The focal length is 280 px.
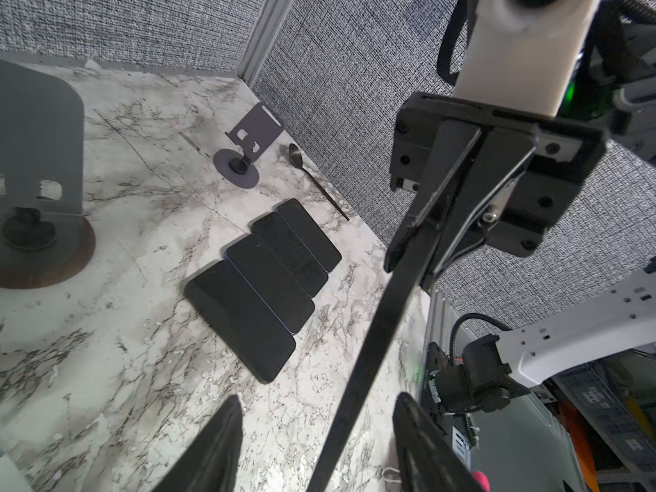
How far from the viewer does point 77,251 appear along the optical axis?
25.4 centimetres

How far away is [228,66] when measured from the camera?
2.218ft

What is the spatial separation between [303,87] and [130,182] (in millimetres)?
506

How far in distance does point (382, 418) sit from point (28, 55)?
2.233ft

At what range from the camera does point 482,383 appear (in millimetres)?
417

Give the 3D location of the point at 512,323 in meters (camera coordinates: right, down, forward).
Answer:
(0.478, 0.189, 0.731)

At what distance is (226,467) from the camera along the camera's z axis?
7.5cm

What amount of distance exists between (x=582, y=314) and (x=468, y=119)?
1.180 ft

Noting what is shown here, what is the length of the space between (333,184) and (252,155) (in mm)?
357

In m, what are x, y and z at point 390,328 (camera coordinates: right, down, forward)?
(0.021, 0.026, 0.094)

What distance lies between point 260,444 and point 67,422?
166 millimetres

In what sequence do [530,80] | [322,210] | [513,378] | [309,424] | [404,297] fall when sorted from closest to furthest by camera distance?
[404,297] < [530,80] < [309,424] < [513,378] < [322,210]

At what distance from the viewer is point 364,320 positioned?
0.495 meters

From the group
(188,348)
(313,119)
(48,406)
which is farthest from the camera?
(313,119)

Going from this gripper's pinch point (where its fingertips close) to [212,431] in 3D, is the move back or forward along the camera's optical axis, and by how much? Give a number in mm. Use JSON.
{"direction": "back", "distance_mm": 22}

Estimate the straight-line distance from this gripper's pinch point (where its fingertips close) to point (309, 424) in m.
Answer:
0.275

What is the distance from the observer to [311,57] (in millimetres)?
669

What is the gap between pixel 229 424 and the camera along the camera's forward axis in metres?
0.075

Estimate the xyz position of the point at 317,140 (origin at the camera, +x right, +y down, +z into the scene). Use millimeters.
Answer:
(-29, -264, 741)

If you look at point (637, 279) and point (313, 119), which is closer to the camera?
point (637, 279)

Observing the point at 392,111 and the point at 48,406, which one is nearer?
the point at 48,406

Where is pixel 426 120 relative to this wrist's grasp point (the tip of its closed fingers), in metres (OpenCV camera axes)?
(0.060, -0.119, 0.067)

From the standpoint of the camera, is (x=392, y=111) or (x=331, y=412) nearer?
(x=331, y=412)

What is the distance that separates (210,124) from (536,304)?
32.54 inches

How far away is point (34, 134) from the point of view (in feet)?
0.622

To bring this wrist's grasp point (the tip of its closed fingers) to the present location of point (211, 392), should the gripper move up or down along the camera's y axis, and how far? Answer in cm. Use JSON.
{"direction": "down", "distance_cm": 8.8}

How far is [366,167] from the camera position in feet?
2.363
